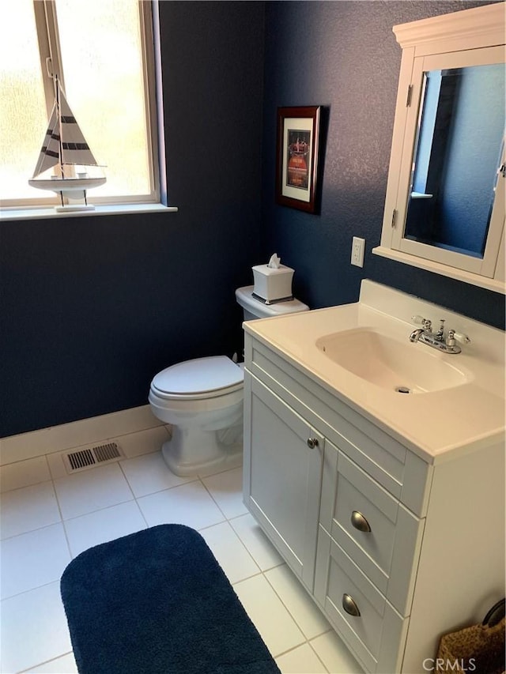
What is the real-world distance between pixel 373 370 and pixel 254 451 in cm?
53

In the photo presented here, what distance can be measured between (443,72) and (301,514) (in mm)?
1406

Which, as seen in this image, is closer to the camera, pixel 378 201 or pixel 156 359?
pixel 378 201

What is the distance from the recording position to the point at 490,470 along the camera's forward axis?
1.19 meters

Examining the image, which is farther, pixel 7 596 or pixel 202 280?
pixel 202 280

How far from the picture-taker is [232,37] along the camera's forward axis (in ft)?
7.52

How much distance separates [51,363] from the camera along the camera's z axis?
7.84 ft

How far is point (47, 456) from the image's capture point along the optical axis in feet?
8.11

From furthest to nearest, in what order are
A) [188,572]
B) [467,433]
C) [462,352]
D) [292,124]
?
1. [292,124]
2. [188,572]
3. [462,352]
4. [467,433]

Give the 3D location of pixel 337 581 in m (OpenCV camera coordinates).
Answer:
(0.25, 0.72, 1.50)

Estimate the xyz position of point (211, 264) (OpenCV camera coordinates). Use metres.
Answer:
(-0.21, -0.37, 2.61)

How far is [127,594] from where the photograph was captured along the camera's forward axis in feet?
5.79

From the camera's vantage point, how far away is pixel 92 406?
256cm

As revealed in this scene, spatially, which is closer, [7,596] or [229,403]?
[7,596]

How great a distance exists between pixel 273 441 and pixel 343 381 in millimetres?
471

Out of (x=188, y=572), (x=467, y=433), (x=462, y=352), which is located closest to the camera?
(x=467, y=433)

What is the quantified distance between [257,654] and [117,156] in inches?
82.3

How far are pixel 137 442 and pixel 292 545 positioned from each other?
1152mm

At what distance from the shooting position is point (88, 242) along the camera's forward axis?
2291mm

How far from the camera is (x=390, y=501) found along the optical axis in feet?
3.99

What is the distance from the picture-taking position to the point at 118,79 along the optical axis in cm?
226

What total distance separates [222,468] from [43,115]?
1756 mm

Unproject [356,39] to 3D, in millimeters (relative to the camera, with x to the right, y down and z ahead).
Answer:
(372, -1066, 1816)
